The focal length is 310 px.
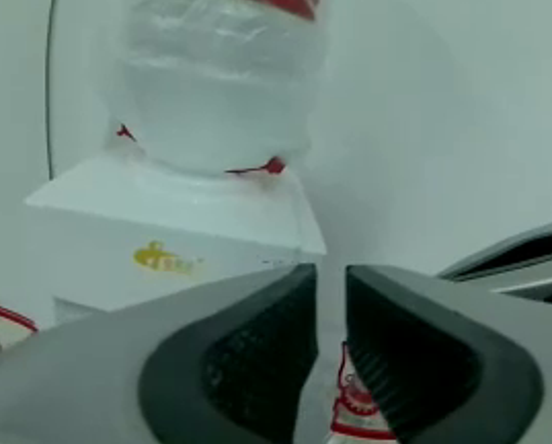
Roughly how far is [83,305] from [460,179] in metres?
0.671

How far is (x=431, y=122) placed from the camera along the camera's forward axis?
21.05 inches

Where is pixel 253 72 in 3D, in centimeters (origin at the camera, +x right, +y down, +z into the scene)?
(-2.4, -13.6, 26.6)

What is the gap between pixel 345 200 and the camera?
584 mm

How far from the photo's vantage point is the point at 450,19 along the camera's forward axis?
1.475ft

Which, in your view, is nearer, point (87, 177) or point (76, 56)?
point (87, 177)

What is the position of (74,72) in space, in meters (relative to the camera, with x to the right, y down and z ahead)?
(-0.353, -0.225, 0.451)

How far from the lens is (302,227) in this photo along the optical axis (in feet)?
1.103

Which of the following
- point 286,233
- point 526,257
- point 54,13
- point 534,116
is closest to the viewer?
point 526,257

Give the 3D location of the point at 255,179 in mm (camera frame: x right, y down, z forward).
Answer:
(-25, -50, 379)

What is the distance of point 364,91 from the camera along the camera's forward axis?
0.502 m

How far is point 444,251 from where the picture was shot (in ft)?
2.155

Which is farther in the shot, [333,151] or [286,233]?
[333,151]

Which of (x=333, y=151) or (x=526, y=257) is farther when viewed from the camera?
(x=333, y=151)

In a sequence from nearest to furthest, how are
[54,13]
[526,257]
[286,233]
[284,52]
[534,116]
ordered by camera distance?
[526,257] → [284,52] → [286,233] → [54,13] → [534,116]

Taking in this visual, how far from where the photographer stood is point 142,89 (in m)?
0.274

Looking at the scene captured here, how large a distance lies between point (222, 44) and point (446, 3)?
0.497 m

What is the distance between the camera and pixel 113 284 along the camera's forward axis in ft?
0.986

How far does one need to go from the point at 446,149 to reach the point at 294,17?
1.501 feet

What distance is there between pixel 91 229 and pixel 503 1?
812mm

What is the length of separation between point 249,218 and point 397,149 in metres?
0.369

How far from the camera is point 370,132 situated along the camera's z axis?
53.5 cm

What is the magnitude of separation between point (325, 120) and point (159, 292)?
38.1 centimetres
